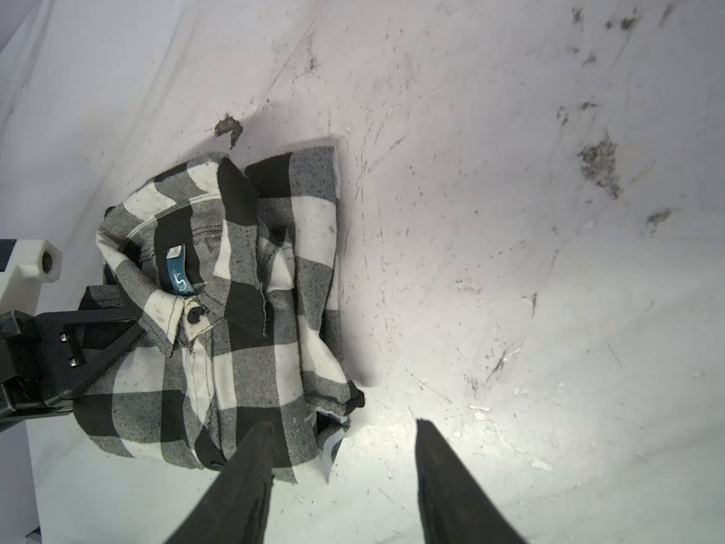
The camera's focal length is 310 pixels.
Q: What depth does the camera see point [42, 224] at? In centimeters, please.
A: The depth is 39 centimeters.
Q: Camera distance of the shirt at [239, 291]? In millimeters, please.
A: Looks like 189 millimeters.
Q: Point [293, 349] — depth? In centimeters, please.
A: The camera is 20 centimeters from point [293, 349].
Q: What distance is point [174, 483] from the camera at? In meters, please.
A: I'd say 0.30 meters.
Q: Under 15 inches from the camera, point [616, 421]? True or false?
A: true
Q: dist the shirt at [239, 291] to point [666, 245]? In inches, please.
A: It's about 9 inches.
